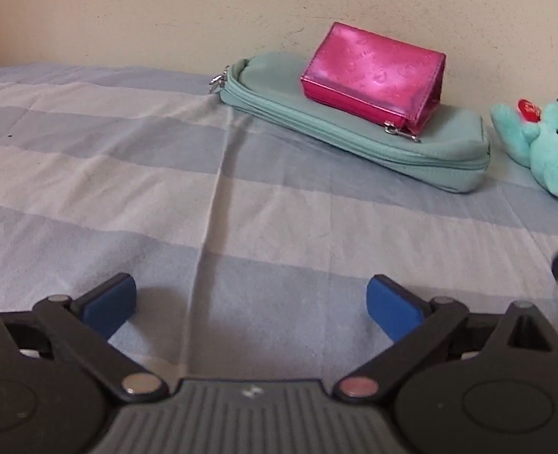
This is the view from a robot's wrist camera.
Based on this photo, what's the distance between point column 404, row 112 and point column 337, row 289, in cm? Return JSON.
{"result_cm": 14.6}
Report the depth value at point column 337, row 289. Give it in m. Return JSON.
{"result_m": 0.170}
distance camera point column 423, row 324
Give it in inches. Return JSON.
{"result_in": 3.4}
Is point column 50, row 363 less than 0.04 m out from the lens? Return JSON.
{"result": false}
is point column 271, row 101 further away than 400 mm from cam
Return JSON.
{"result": false}
